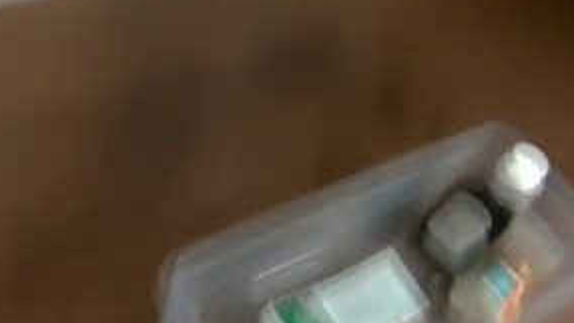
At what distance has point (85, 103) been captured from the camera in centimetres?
56.4

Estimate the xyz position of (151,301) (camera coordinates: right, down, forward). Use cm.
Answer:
(-10.0, 10.4, 46.9)

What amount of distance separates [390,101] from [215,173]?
218 mm

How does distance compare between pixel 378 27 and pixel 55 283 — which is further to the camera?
pixel 378 27

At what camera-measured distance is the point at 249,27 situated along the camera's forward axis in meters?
0.697

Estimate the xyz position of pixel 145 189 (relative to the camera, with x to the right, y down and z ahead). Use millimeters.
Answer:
(-117, 23, 529)

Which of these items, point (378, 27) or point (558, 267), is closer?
point (558, 267)

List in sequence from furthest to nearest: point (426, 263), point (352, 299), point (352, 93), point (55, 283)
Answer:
point (352, 93) > point (426, 263) > point (352, 299) > point (55, 283)

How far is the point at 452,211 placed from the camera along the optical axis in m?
0.553

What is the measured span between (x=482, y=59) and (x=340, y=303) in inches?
16.07

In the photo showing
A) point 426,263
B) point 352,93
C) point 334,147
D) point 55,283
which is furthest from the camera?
point 352,93

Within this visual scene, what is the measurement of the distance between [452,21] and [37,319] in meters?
0.592

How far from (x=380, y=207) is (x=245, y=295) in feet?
0.404

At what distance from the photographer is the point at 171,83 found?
24.05 inches

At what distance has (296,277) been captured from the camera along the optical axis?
20.50 inches

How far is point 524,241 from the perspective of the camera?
1.808 feet

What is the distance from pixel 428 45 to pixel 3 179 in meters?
0.489

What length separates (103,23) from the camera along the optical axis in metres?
0.633

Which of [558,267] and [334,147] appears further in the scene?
[334,147]

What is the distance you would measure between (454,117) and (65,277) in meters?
0.428

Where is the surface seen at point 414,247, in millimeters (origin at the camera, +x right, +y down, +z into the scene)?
(105, 74, 580)

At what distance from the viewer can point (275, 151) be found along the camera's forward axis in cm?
59.7

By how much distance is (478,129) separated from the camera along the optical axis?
27.66 inches
